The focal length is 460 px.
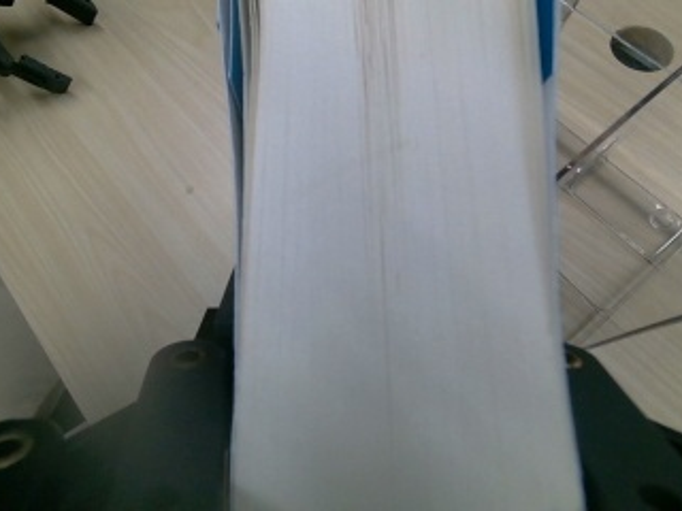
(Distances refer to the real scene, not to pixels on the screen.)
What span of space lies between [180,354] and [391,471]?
0.04 meters

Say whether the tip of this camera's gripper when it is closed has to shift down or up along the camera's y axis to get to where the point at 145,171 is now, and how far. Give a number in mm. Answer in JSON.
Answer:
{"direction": "up", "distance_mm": 74}

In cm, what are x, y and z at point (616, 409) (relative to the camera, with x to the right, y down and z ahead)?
(4.1, 2.3, 7.2)

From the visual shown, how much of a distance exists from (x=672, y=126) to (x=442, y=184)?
0.40 m

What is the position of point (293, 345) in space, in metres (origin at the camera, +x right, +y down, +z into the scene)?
(-0.007, 0.013, 0.066)

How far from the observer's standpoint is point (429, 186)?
7.3 centimetres

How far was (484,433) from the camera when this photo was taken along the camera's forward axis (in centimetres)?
6.3

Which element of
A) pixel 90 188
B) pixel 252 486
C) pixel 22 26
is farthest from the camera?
pixel 22 26

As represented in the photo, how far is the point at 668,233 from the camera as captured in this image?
347 millimetres

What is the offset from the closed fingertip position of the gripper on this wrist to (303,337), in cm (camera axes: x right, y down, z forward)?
(-0.5, 0.6, -4.6)

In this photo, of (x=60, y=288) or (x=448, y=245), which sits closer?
(x=448, y=245)

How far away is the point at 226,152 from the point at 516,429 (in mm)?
341

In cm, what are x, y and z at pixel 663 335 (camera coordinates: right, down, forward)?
(21.2, 5.3, 32.2)

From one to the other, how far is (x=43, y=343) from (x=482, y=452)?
0.34 metres

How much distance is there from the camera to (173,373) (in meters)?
0.07

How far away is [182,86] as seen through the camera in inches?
15.32

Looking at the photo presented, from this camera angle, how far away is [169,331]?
0.32m

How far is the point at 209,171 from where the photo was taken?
0.36m

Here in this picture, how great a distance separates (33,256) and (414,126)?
357mm

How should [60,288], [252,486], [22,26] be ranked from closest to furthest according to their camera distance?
1. [252,486]
2. [60,288]
3. [22,26]

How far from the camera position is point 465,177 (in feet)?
0.24

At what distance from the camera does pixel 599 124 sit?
0.38 meters

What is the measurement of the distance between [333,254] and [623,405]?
1.94 inches

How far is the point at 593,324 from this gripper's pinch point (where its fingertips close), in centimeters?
27.0

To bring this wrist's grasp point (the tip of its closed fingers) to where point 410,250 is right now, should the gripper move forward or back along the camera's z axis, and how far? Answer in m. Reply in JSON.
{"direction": "back", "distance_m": 0.043}

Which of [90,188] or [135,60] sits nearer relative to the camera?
[90,188]
